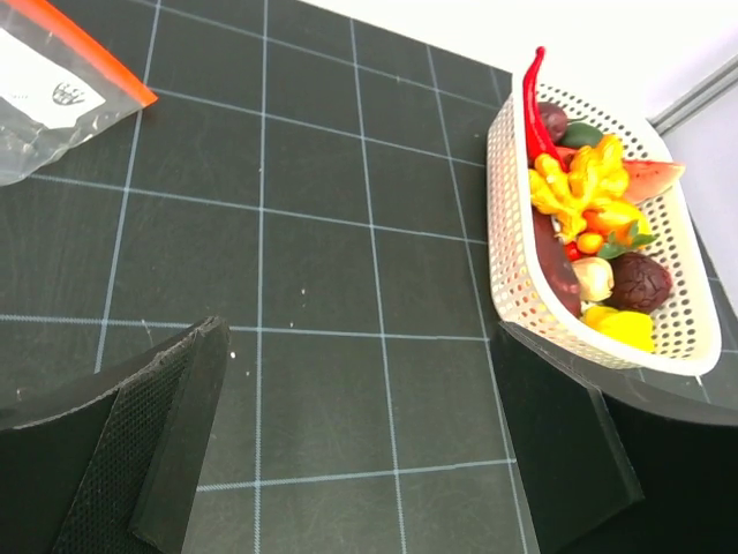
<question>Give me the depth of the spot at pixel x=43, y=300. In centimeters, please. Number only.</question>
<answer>29.0</answer>
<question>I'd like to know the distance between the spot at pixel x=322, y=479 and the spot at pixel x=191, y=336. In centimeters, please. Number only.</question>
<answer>22.2</answer>
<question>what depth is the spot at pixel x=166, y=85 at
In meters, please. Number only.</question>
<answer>0.399</answer>
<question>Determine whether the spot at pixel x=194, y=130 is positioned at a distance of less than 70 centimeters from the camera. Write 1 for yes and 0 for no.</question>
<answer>1</answer>
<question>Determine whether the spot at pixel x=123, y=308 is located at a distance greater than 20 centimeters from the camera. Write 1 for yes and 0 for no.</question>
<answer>1</answer>
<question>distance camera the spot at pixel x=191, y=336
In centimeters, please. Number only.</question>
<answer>13.2</answer>
